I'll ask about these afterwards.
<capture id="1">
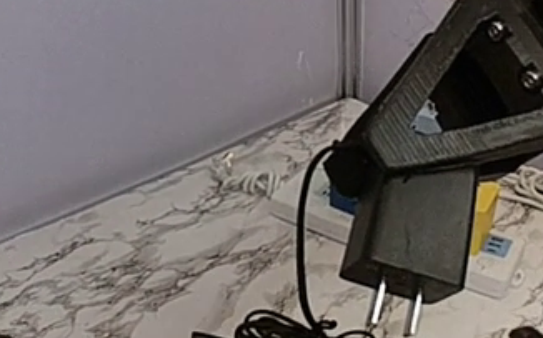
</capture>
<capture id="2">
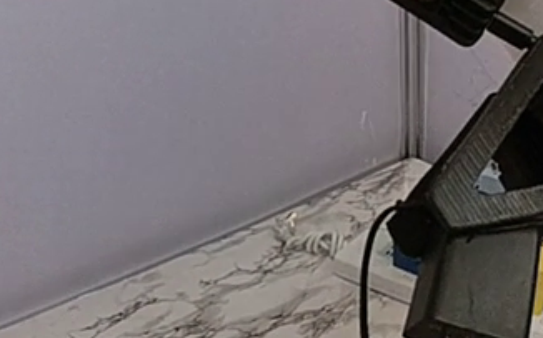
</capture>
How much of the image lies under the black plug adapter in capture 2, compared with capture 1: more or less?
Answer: Less.
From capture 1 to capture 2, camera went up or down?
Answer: Up.
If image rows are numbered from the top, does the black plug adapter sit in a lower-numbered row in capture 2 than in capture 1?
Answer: No.
